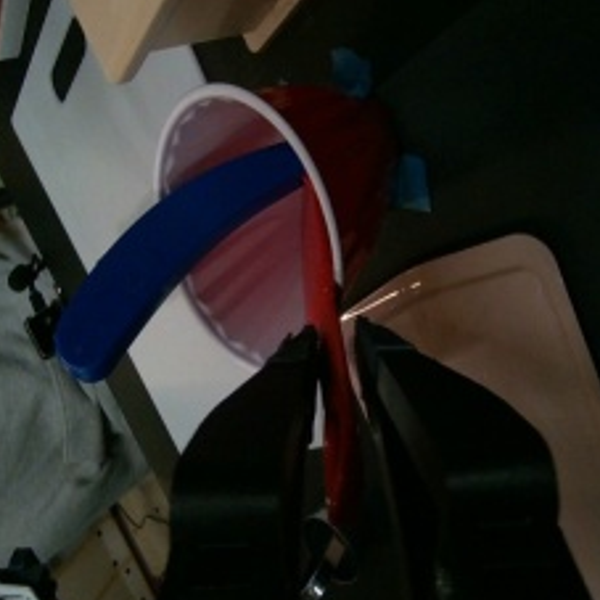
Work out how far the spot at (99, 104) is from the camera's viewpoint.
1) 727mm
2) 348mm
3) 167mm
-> 2) 348mm
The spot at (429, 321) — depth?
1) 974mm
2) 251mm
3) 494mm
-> 2) 251mm
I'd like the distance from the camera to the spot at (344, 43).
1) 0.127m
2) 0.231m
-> 2) 0.231m
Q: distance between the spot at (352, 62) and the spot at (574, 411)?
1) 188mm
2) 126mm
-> 1) 188mm
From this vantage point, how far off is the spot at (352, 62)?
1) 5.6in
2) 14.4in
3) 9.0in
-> 3) 9.0in
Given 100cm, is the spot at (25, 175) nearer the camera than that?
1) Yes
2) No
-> 1) Yes
